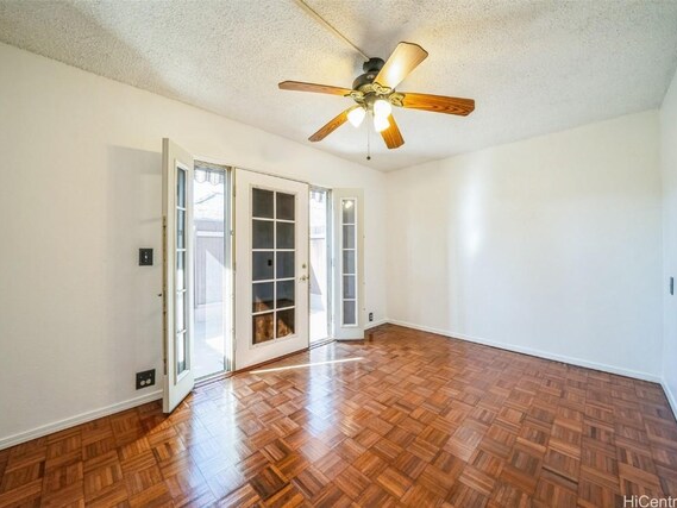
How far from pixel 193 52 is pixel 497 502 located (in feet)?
10.2

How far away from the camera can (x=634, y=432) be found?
5.98 feet

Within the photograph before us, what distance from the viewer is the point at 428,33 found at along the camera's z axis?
1.62 meters

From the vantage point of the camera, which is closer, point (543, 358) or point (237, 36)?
point (237, 36)

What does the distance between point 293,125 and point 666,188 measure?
11.0 ft

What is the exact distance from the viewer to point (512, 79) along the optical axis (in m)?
2.07

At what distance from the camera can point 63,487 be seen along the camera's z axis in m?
1.45

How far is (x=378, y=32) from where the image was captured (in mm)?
1604

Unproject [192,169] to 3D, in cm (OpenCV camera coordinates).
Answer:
(-129, -74, 242)

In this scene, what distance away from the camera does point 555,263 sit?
2981 millimetres

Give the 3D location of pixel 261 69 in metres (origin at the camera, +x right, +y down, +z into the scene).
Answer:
(-0.55, -1.32, 1.98)

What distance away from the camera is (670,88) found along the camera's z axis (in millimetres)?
2101

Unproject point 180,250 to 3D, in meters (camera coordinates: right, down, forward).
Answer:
(-1.31, -0.03, 2.28)

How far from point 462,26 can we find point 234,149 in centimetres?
214

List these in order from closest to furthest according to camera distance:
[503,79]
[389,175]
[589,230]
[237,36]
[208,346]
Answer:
1. [237,36]
2. [503,79]
3. [589,230]
4. [208,346]
5. [389,175]

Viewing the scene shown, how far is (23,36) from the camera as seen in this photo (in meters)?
1.70

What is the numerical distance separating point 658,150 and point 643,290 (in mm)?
1276

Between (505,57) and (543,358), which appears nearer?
(505,57)

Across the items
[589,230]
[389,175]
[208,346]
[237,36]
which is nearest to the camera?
[237,36]

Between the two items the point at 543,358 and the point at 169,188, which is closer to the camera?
the point at 169,188

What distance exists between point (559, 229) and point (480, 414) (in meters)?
2.18

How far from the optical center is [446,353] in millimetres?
3212

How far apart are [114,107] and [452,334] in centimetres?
433
